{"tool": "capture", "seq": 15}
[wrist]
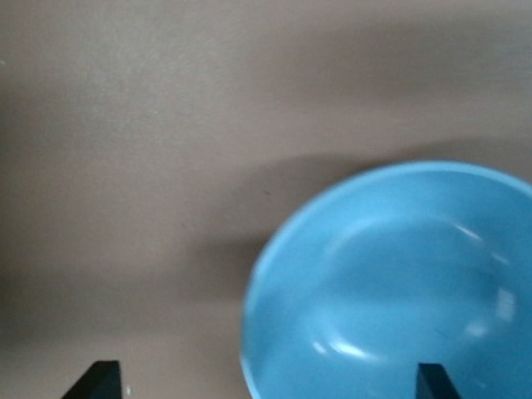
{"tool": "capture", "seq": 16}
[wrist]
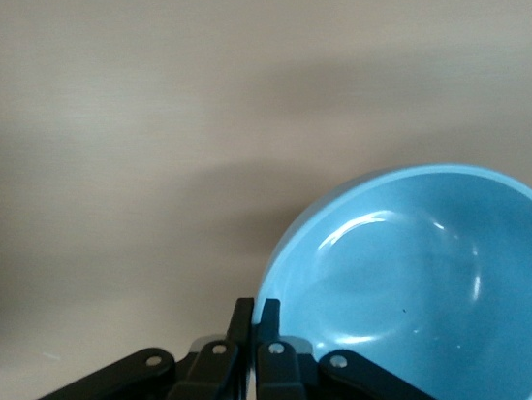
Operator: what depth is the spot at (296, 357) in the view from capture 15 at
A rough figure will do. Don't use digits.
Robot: twenty-one centimetres
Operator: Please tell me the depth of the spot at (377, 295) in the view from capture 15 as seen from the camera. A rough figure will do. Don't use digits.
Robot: twenty-two centimetres
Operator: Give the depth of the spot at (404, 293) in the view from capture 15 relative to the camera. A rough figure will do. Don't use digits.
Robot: twenty-two centimetres
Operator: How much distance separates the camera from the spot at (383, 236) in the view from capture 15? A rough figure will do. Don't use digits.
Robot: twenty-one centimetres
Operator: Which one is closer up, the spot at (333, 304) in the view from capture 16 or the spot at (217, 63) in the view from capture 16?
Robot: the spot at (333, 304) in the view from capture 16
